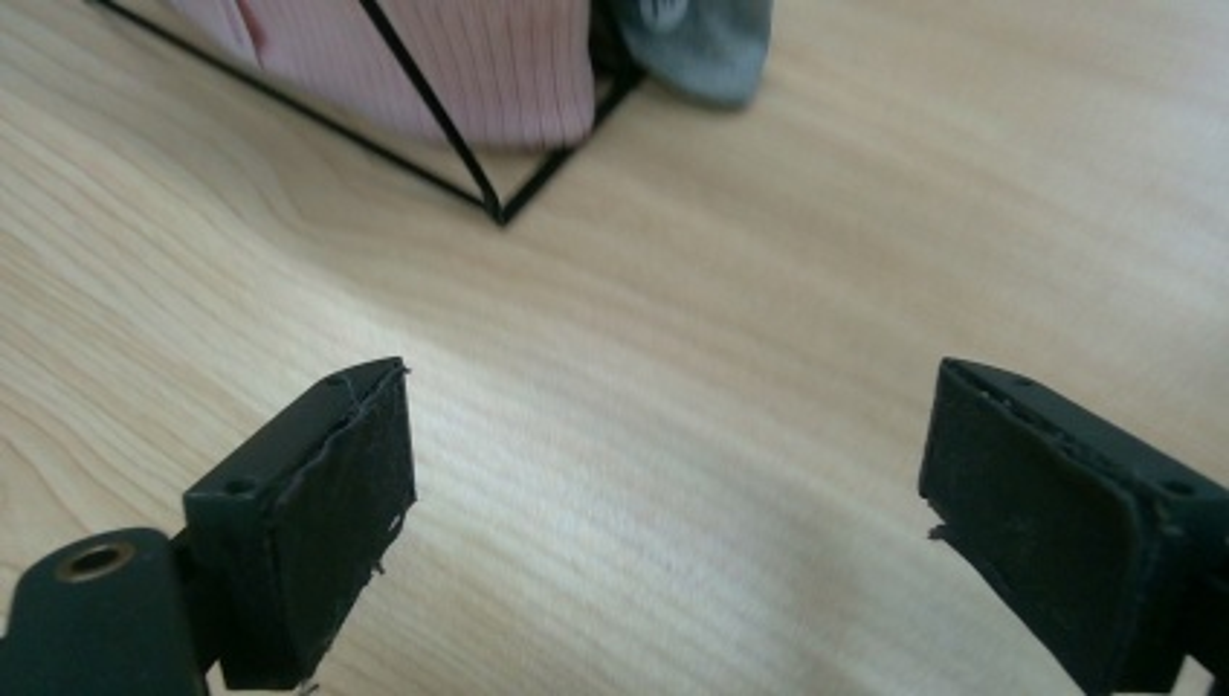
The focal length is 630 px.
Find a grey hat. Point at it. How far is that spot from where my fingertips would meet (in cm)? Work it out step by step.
Where the fingertips would meet: pixel (662, 384), depth: about 11.2 cm
Grey hat: pixel (697, 39), depth: about 18.3 cm
Ahead = object depth - fingertip depth = 18.3 - 11.2 = 7.1 cm
Right of the fingertips: about 1.6 cm
Down from the fingertips: about -9.7 cm
Distance = sqrt(ahead^2 + right^2 + down^2) = sqrt(7.1^2 + 1.6^2 + (-9.7)^2) = 12.1 cm
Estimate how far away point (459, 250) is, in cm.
16.6
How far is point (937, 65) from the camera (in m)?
0.196
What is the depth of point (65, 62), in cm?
20.7
